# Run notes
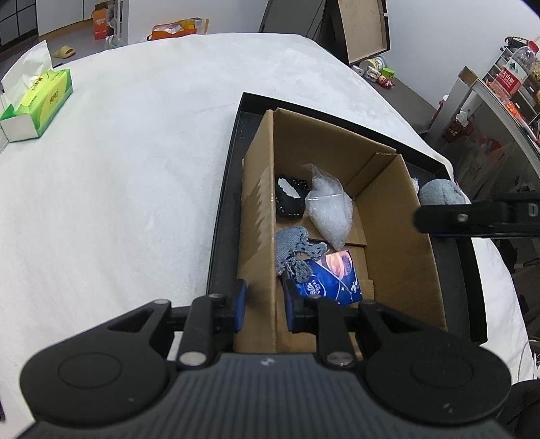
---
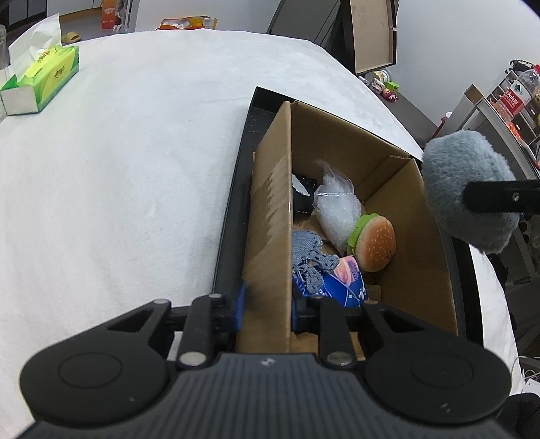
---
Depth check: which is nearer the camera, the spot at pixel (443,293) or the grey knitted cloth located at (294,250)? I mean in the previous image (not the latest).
the grey knitted cloth located at (294,250)
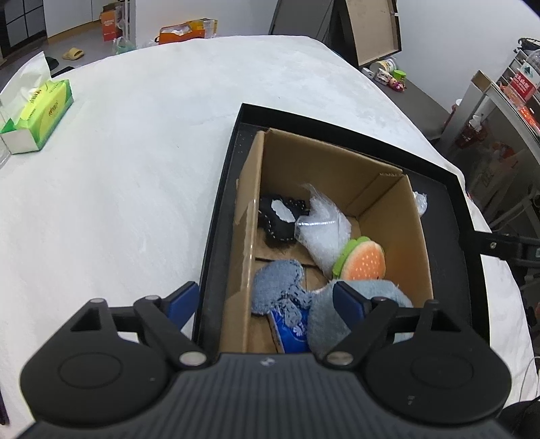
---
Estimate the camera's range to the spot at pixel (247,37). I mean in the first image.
~55.2 centimeters
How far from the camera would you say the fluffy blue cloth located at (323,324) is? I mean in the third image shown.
~16.8 centimeters
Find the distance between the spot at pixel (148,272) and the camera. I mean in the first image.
~21.6 centimeters
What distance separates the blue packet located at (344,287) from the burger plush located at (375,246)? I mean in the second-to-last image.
~5.4 centimeters
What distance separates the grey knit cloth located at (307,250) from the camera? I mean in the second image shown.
~20.6 centimeters
